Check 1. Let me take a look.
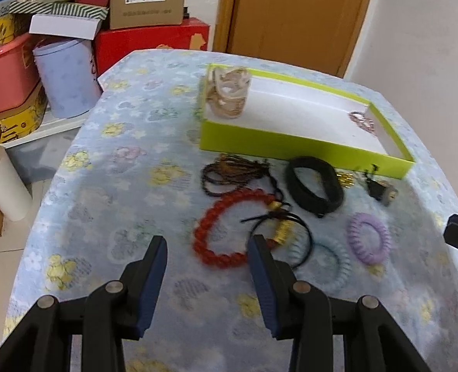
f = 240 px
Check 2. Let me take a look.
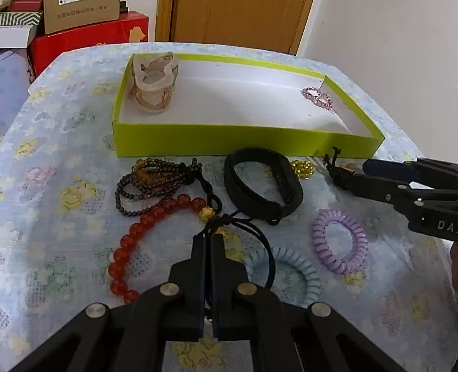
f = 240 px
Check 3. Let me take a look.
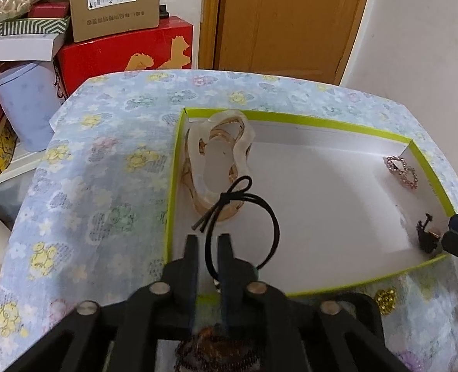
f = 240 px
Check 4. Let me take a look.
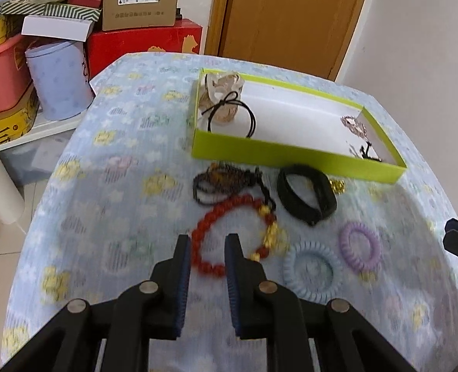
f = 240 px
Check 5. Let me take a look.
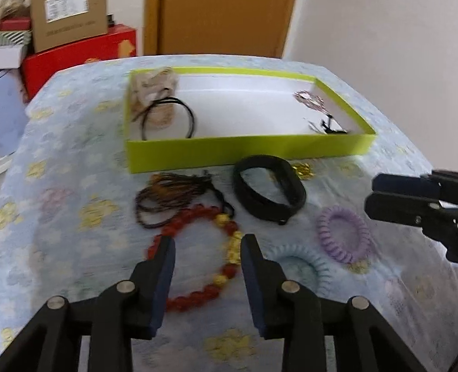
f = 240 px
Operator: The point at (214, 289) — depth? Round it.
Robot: I'd estimate 5 inches.
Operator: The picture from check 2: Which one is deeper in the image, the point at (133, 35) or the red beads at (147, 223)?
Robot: The point at (133, 35) is further.
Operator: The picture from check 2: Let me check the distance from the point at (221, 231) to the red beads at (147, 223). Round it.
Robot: I get 2 inches.
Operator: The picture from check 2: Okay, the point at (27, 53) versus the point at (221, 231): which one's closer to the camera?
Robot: That's the point at (221, 231).
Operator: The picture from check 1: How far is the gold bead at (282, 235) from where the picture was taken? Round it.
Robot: Maybe 7 inches.
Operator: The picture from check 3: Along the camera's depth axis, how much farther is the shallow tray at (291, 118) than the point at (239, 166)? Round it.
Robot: 2 inches, approximately.
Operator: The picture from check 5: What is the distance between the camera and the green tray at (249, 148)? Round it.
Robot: The depth is 8 inches.
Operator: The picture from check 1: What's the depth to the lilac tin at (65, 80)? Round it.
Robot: It's roughly 21 inches from the lens.
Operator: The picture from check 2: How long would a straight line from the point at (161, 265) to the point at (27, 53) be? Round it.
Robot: approx 29 inches
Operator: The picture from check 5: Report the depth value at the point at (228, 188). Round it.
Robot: It's 8 inches away.
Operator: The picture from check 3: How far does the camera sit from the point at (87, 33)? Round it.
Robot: It's 18 inches away.
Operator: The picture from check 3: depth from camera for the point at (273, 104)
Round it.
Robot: It's 11 inches away.
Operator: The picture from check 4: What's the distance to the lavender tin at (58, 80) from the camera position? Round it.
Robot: About 20 inches from the camera.
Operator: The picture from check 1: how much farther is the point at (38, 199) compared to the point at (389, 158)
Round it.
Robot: The point at (38, 199) is farther by 17 inches.
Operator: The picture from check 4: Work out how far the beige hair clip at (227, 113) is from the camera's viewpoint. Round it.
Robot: The beige hair clip at (227, 113) sits about 10 inches away.
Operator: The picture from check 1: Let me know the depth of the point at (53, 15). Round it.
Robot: 15 inches, roughly.
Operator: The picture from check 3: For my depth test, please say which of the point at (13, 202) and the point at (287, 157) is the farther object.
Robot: The point at (13, 202) is the farther one.
